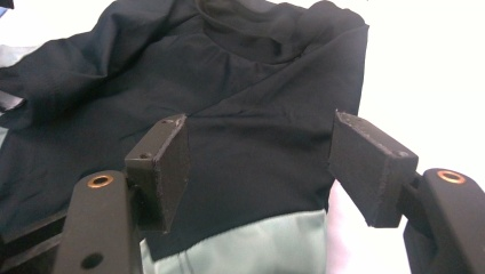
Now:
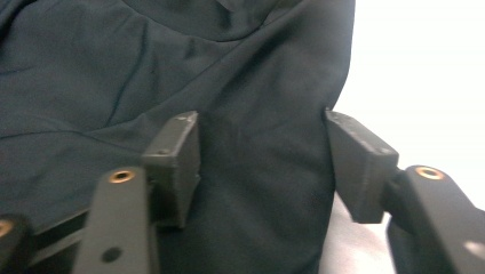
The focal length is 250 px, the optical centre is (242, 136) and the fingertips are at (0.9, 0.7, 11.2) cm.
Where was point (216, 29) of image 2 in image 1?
[272, 56]
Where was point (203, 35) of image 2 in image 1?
[263, 61]
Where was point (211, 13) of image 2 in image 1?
[268, 46]
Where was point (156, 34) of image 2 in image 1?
[234, 62]
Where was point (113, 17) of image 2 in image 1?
[208, 52]
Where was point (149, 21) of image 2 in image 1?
[230, 53]
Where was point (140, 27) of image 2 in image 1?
[224, 58]
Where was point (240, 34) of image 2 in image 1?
[287, 58]
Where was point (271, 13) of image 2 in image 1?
[309, 45]
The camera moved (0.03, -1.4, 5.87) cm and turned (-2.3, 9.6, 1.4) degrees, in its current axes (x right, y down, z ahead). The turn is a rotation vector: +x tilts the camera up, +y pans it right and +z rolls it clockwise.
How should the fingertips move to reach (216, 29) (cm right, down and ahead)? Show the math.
In image 1: (272, 56)
Lens distortion: small
Without the rotation = (272, 56) rotated by (2.3, -9.6, -1.4) degrees = (228, 45)
Parallax in y = 45 - 29 = 16 px
Pixels from centre = 45 - 136 = -91 px
Depth = (focal length · move down - pixels from centre · move ahead) / parallax = (250 · (-1.4) - (-91) · 5.87) / 16 = (-350 - (-534.17)) / 16 = 184.17 / 16 = 11.5 cm
Right of the camera = (x - centre x) · depth / focal length = (216 - 242) · 11.5 / 250 = -1.2 cm
Down from the camera = (y - centre y) · depth / focal length = (29 - 136) · 11.5 / 250 = -4.9 cm
From the fingertips = (right, down, depth) - fingertips = (-1.2, -4.9, 11.5) - (0.9, 0.7, 11.2) = (-2.1, -5.6, 0.3) cm
If I closed now, would that point be between the fingertips? no
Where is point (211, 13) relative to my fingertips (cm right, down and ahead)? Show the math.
In image 1: (268, 46)
Lens distortion: small
Without the rotation = (268, 46) rotated by (2.3, -9.6, -1.4) degrees = (224, 35)
Parallax in y = 35 - 13 = 22 px
Pixels from centre = 35 - 136 = -101 px
Depth = (focal length · move down - pixels from centre · move ahead) / parallax = (250 · (-1.4) - (-101) · 5.87) / 22 = (-350 - (-592.87)) / 22 = 242.87 / 22 = 11.0 cm
Right of the camera = (x - centre x) · depth / focal length = (211 - 242) · 11.0 / 250 = -1.4 cm
Down from the camera = (y - centre y) · depth / focal length = (13 - 136) · 11.0 / 250 = -5.4 cm
From the fingertips = (right, down, depth) - fingertips = (-1.4, -5.4, 11.0) - (0.9, 0.7, 11.2) = (-2.3, -6.1, -0.2) cm
If I closed now, would that point be between the fingertips? no
